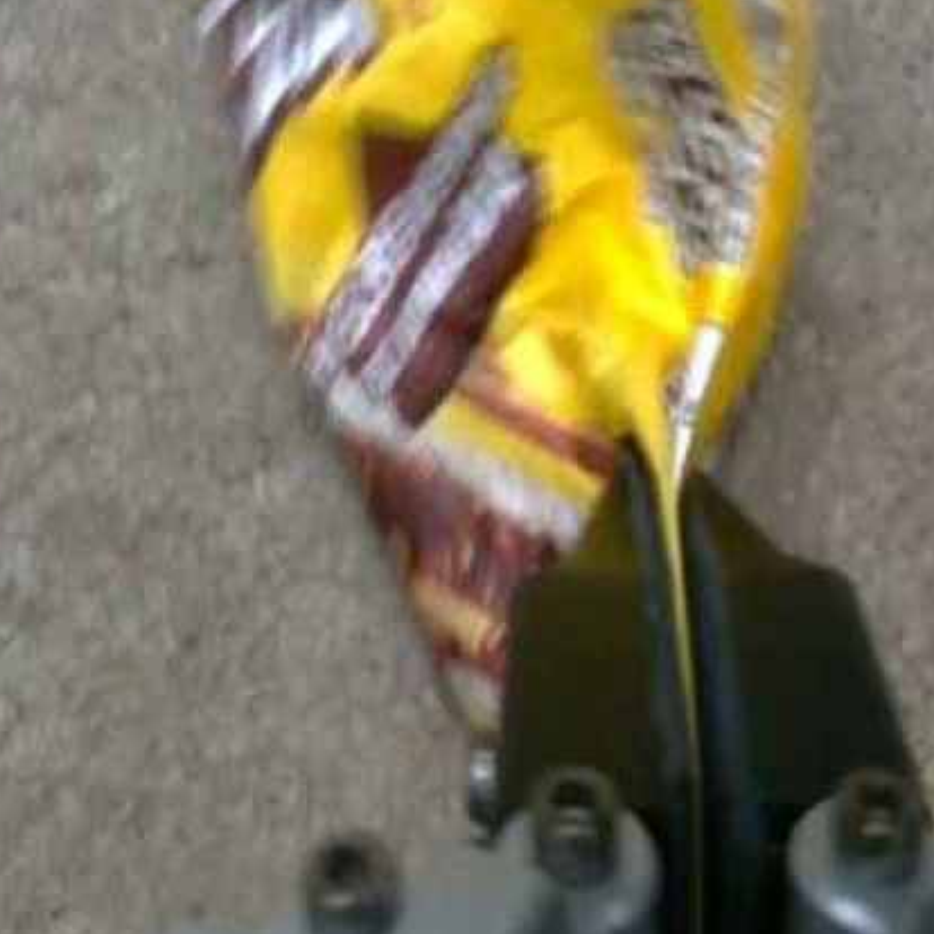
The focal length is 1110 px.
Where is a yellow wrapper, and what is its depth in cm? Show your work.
Pixel: (506, 19)
Edges: (262, 270), (803, 127)
Size in pixels = √((803 − 262)² + (270 − 127)²) = 560 px
Real size ≈ 6.9 cm
Depth = focal length × real size ÷ size in pixels = 1110 × 6.9 ÷ 560 = 13.7 cm
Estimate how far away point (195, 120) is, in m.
0.150
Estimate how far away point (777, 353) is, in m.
0.142
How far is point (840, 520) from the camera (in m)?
0.137
